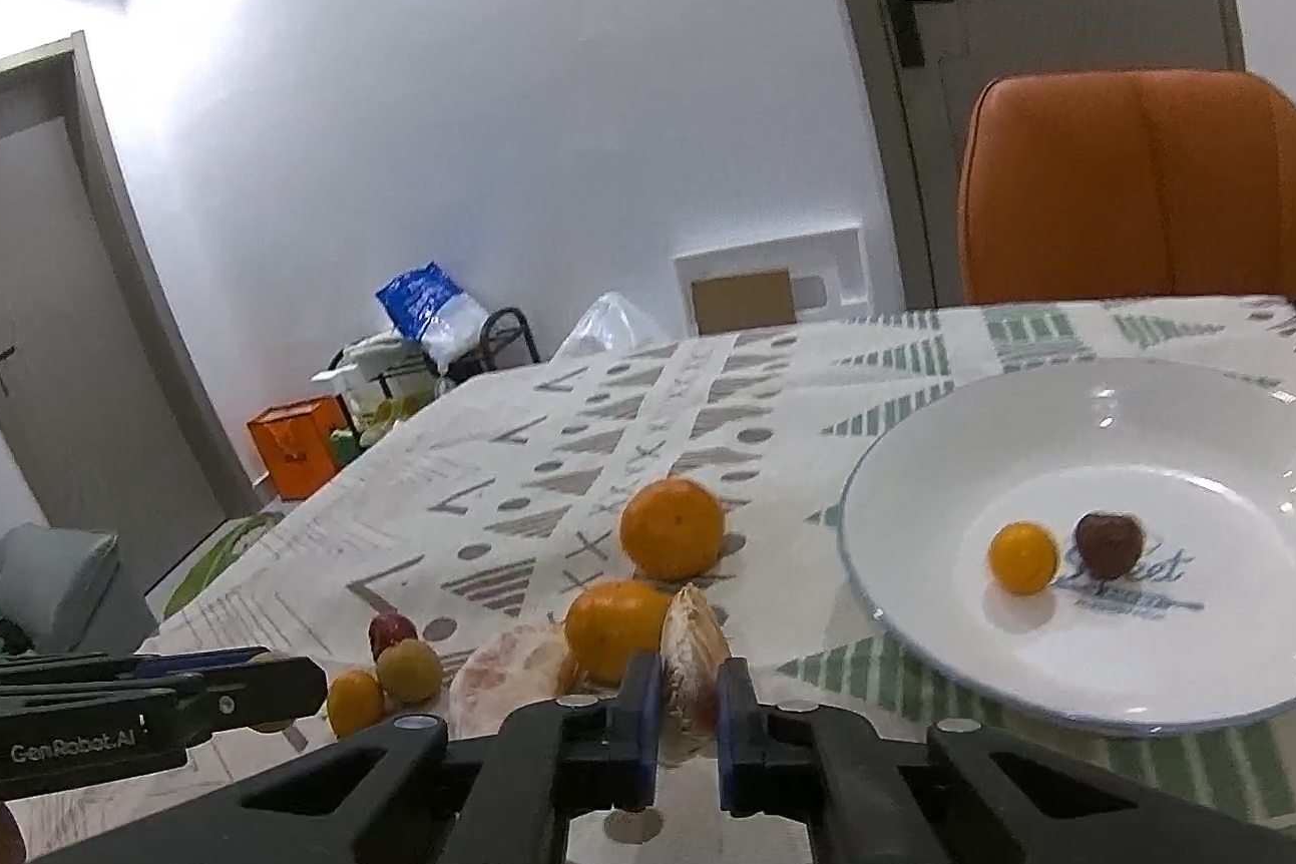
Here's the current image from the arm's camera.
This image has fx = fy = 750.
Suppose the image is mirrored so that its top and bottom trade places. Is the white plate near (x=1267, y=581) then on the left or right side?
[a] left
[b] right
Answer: [b] right
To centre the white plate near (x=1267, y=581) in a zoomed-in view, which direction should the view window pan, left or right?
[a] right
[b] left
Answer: [a] right
